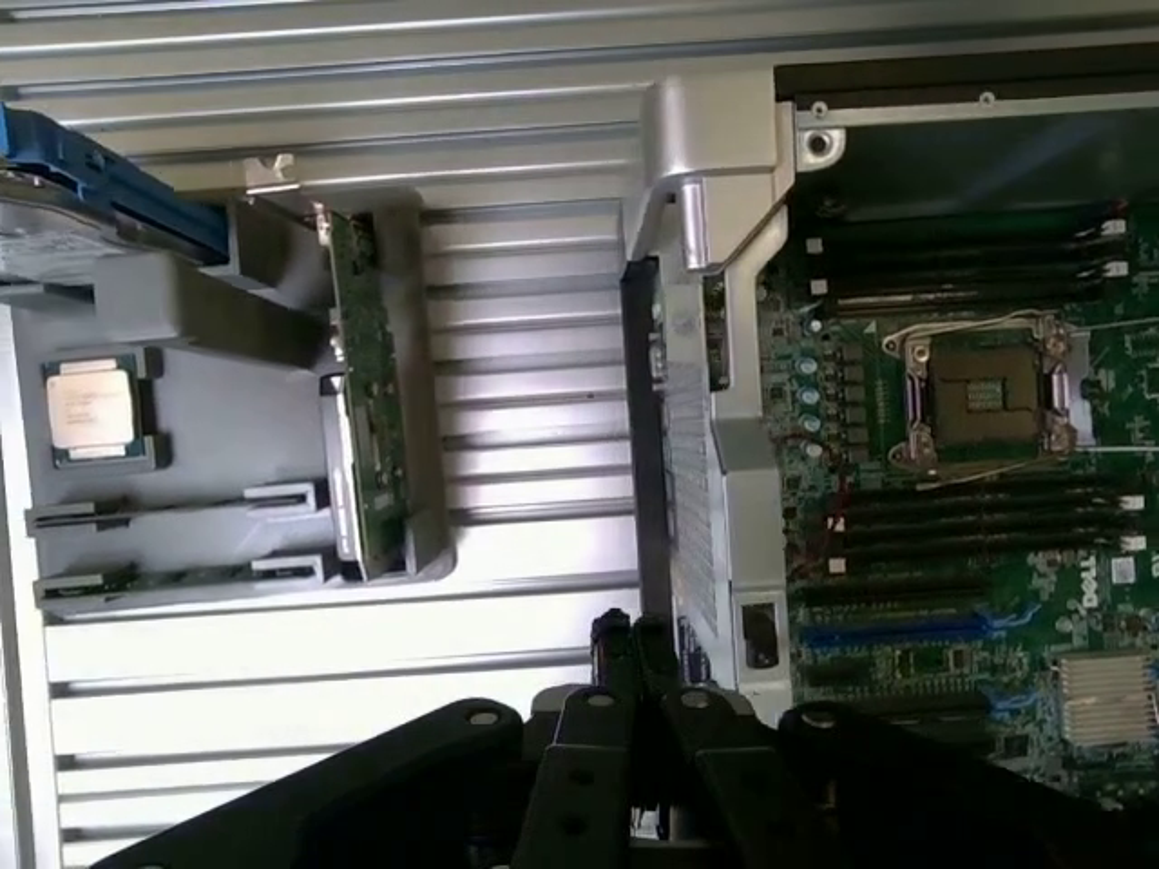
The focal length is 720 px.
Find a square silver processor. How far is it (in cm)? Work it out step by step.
Position in the image: (91, 393)
Edge pixels: (86, 360), (96, 456)
Size in the image = sqrt((96 - 86)**2 + (456 - 360)**2) = 97 px
Real size ~ 4.8 cm
Distance from the camera = focal length * real size / size in the image = 720 * 4.8 / 97 = 35.6 cm
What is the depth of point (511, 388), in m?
0.375
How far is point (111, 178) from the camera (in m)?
0.252
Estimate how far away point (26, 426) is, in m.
0.370
